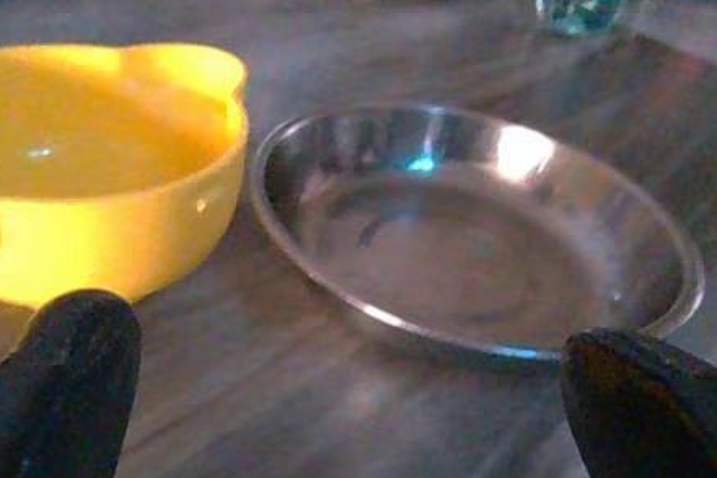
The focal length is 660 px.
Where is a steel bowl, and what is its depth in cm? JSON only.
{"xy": [470, 234], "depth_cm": 26.6}
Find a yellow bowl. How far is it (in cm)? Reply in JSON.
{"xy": [46, 170], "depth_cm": 24.4}
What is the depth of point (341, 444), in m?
0.18
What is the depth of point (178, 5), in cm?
43.2
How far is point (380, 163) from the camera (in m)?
0.29
